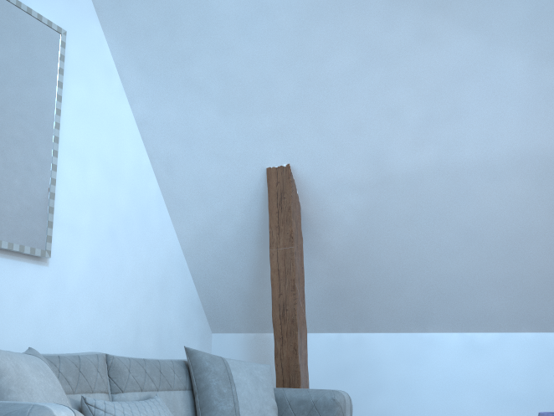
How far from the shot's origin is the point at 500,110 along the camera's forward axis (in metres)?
3.73

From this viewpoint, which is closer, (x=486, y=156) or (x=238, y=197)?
(x=486, y=156)

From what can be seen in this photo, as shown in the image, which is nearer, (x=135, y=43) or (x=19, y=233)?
(x=19, y=233)

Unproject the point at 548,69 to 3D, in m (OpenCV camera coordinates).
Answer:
(1.29, -0.66, 3.55)

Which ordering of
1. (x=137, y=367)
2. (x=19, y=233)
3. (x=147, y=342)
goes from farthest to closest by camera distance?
(x=147, y=342) > (x=19, y=233) > (x=137, y=367)

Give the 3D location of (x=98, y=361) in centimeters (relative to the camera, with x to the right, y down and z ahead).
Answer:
(-73, 62, 299)

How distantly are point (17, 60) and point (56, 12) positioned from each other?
1.53ft

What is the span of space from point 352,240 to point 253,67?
1159 millimetres

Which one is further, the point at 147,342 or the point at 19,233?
the point at 147,342

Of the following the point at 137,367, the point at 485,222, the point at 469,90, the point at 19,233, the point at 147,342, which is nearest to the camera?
the point at 137,367

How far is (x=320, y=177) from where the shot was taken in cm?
424

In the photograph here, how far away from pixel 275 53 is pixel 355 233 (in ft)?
3.74

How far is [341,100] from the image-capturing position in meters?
3.98

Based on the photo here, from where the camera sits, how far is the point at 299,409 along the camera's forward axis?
3689 mm

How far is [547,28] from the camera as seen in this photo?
347 centimetres

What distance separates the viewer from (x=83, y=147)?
157 inches

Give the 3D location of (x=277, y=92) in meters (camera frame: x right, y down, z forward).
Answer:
(0.00, -0.63, 4.07)

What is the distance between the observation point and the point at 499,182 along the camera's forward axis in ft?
12.8

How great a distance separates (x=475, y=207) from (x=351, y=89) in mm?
927

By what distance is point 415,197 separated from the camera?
4.11m

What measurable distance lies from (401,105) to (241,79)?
886mm

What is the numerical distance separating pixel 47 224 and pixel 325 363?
204 cm

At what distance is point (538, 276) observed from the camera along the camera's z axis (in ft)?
13.5
